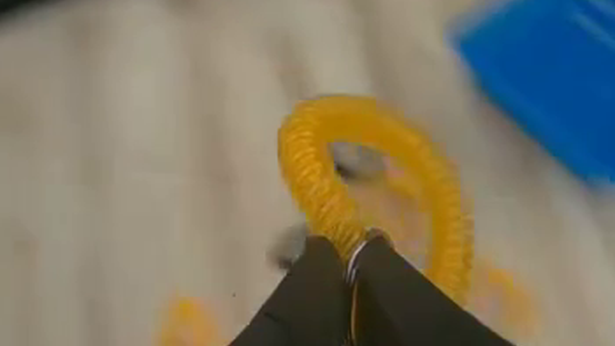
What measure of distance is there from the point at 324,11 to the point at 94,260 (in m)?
0.295

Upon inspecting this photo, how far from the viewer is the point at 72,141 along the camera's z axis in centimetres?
51.8

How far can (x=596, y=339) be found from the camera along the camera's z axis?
1.235ft

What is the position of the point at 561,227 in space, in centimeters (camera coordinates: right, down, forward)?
(17.8, 3.8, 40.5)

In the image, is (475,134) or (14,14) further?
(14,14)

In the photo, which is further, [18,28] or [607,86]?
[18,28]

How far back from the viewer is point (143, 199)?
18.94 inches

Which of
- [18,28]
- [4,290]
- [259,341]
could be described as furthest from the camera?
[18,28]

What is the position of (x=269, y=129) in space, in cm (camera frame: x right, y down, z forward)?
(-3.2, -3.7, 48.0)

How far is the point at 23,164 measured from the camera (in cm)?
52.0

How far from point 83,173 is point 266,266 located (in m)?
0.195

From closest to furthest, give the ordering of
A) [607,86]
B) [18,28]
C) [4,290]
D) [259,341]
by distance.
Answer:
[259,341]
[607,86]
[4,290]
[18,28]

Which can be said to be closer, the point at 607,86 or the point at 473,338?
the point at 473,338

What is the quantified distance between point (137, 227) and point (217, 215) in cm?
7.0

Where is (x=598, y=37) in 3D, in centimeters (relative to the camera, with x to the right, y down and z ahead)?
(22.2, -10.4, 44.2)

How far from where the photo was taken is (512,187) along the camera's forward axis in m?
0.422

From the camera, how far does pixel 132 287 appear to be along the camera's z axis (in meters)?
0.454

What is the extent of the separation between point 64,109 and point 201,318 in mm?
250

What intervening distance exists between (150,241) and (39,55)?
0.248 m

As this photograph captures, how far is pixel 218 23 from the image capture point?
0.531 m

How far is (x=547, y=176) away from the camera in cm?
42.0

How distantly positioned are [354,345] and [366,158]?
0.365m

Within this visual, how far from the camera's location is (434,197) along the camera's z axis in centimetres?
12.8
